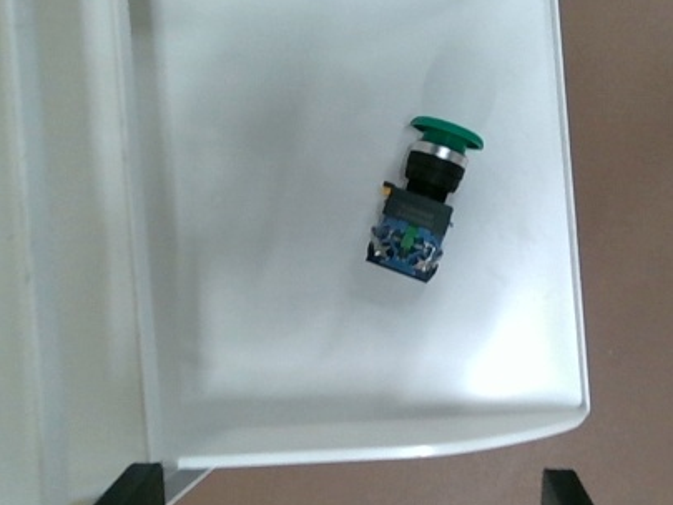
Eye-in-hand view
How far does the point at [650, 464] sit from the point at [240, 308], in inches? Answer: 10.5 inches
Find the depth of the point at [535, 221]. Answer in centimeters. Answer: 33.8 centimeters
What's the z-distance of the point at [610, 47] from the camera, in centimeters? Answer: 39.9 centimeters
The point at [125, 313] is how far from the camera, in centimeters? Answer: 28.7 centimeters
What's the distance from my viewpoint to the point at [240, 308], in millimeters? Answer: 361 millimeters
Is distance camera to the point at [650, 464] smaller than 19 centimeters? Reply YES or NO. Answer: NO
